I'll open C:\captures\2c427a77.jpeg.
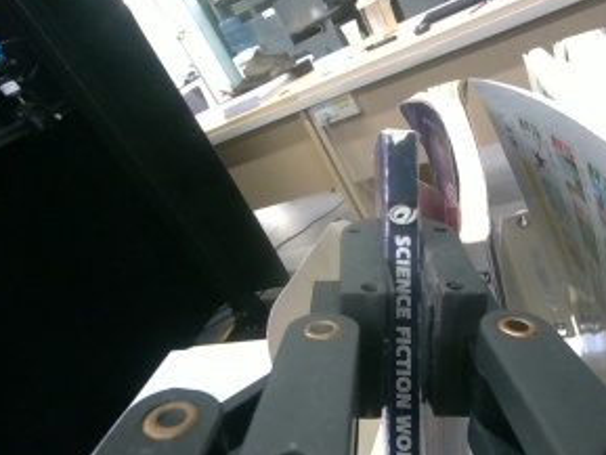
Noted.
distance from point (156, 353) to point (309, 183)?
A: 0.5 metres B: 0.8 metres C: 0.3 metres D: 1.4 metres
B
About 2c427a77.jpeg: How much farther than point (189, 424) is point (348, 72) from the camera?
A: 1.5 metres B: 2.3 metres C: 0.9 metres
A
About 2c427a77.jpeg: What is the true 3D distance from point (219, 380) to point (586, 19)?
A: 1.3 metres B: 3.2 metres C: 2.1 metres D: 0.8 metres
A
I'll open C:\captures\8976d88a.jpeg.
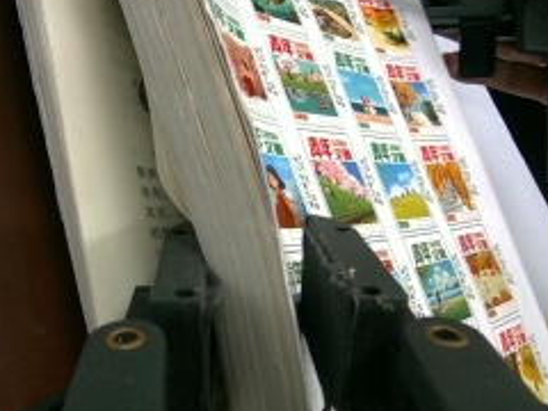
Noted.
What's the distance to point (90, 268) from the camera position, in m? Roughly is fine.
0.1 metres
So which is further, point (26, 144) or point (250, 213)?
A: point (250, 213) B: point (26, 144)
B
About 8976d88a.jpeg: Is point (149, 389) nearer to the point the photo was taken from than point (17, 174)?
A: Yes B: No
A
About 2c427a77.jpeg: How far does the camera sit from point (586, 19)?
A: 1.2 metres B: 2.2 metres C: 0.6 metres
A
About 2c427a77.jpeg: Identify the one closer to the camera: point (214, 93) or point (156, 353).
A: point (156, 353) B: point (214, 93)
A
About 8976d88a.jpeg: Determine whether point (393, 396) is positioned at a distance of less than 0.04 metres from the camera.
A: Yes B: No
B
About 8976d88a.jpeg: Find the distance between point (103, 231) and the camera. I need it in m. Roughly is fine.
0.1 metres
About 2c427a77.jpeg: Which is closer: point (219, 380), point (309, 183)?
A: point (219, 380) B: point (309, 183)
A
